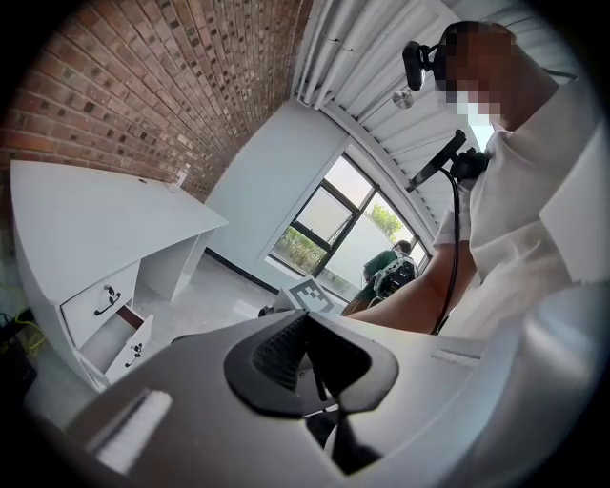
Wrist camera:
<question>Work out how far the spot at x=429, y=190 is from the spot at x=371, y=158. I need it in m.</question>
<answer>1.25 meters.</answer>
<question>What's the range from the camera to the spot at x=284, y=162? I need it in m.</question>
<answer>1.88 meters.</answer>
<question>Which is farther from the spot the photo was taken from, the spot at x=298, y=237 or the spot at x=312, y=177?</question>
<answer>The spot at x=298, y=237.</answer>
<question>At what distance from the camera does the spot at x=429, y=190 appear? I need it in m.</question>
<answer>2.07 meters.</answer>
